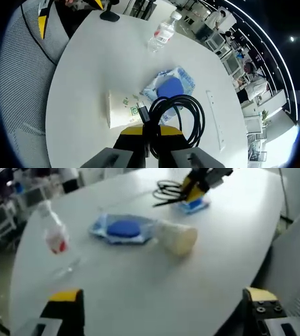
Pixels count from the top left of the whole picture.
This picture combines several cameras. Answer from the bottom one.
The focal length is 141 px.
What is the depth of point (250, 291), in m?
0.091
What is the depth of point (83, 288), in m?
0.245
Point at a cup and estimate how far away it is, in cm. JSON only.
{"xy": [177, 237], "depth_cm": 28.0}
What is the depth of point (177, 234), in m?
0.281
